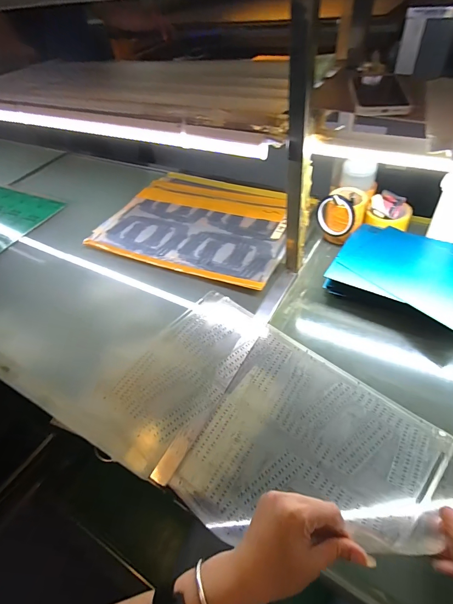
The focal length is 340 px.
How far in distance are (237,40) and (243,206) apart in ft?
4.65

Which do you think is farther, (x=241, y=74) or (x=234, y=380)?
(x=241, y=74)

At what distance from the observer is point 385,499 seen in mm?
424

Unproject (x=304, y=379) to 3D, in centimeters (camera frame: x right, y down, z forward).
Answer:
(13.2, 13.0, 56.4)

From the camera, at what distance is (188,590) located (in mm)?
304

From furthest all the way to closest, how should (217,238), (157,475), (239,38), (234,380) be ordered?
(239,38) → (217,238) → (234,380) → (157,475)

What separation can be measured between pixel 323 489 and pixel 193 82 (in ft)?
7.02

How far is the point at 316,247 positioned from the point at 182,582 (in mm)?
665

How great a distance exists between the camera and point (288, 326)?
64.6 cm

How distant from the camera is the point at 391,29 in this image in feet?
4.21

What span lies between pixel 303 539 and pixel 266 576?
4.6cm

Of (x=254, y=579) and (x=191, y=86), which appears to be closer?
(x=254, y=579)

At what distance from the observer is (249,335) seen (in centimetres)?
63.6

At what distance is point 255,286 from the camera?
71.5cm

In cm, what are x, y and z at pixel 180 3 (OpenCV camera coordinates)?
(-23.2, -149.6, 167.9)

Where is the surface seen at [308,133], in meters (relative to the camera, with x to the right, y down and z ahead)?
(0.130, -0.268, 0.532)

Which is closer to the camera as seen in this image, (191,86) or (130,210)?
(130,210)

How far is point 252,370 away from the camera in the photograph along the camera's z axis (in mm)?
587

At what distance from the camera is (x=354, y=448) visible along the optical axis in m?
0.48

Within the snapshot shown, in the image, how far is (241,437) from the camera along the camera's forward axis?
512mm

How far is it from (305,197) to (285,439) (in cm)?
41.7

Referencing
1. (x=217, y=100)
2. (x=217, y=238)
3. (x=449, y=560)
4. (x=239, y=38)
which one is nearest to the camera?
(x=449, y=560)

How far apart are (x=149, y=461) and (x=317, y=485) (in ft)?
0.80
